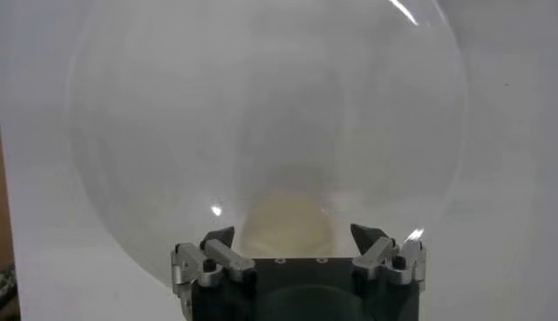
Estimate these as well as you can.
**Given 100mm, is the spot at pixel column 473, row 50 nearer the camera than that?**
no

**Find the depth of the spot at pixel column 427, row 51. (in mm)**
229mm

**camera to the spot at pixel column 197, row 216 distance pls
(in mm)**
247mm

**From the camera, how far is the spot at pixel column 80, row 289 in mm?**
250mm

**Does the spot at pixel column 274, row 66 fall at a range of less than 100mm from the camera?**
no

